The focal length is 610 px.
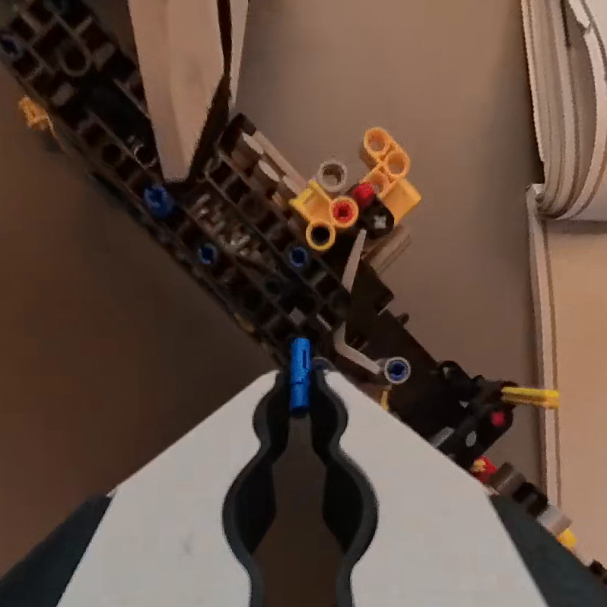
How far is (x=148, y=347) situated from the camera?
22.6 centimetres

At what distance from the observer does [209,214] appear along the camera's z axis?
163 millimetres

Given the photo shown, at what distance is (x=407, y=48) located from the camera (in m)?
0.274

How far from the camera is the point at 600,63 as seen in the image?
25.7 centimetres

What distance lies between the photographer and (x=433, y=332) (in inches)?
10.28

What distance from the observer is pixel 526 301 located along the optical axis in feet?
0.905
